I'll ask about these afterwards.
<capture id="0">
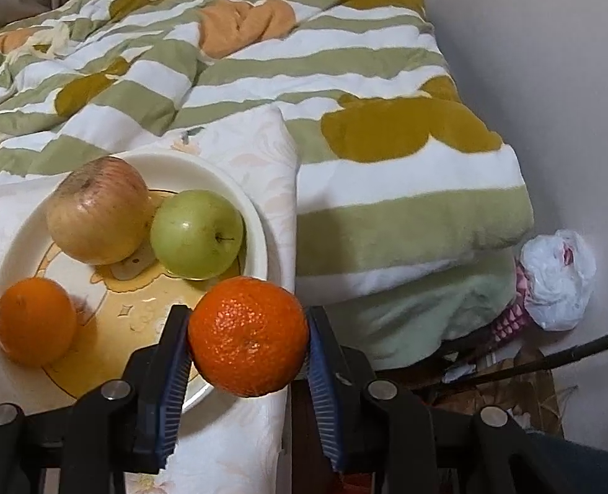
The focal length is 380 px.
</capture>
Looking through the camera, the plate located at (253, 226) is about 8.7 inches away.
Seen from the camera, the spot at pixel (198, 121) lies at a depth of 23.0 inches.
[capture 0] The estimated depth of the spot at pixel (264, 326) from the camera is 4.1 inches.
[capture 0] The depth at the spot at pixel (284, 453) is 7.3 inches.
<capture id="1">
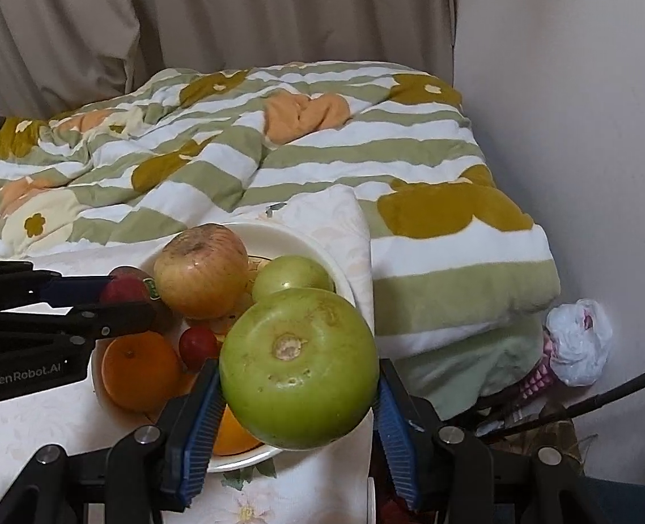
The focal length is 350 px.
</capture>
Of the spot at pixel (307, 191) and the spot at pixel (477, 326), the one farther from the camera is the spot at pixel (307, 191).
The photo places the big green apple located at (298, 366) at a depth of 3.6 inches.
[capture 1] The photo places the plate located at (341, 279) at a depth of 9.6 inches.
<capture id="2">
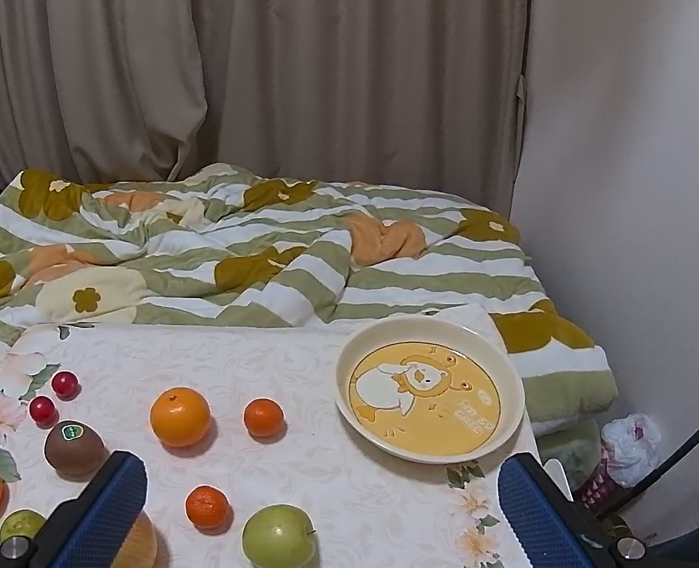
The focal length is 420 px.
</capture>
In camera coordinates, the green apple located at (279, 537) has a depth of 9.9 inches.
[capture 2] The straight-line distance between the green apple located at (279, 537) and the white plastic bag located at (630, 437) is 30.8 inches.
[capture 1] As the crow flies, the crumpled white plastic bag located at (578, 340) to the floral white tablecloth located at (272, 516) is 23.1 inches.
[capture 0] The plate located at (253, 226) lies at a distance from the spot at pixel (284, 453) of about 5.1 inches.
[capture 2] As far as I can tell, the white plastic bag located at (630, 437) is 27.1 inches from the camera.
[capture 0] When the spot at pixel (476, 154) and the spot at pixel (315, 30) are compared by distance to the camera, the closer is the spot at pixel (476, 154).
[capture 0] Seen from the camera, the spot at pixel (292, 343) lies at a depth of 4.2 inches.
